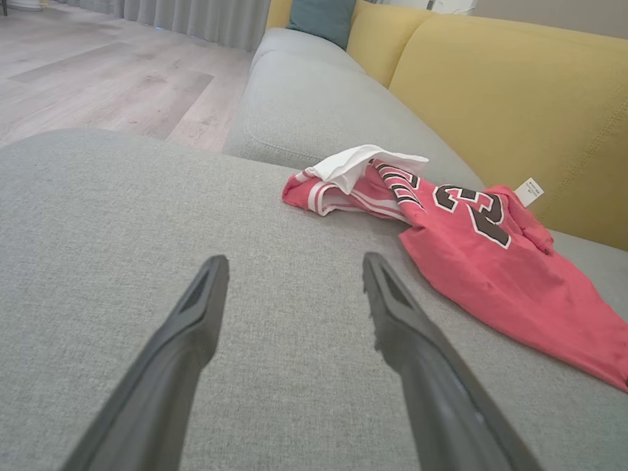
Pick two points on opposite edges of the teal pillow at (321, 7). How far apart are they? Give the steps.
Actual span ≈ 43.5 cm
Endpoints: (292, 1), (352, 14)
Span in pixels = √((352 − 292)² + (14 − 1)²) = 61 px
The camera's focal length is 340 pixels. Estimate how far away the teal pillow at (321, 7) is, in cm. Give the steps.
Depth = focal length × actual span / span in pixels = 340 × 43.5 / 61 = 242.5 cm
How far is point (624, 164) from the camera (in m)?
0.578
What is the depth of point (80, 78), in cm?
157.3
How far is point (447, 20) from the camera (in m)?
1.194
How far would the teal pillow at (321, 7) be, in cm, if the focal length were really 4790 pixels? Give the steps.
Depth = focal length × actual span / span in pixels = 4790 × 43.5 / 61 = 3415.8 cm
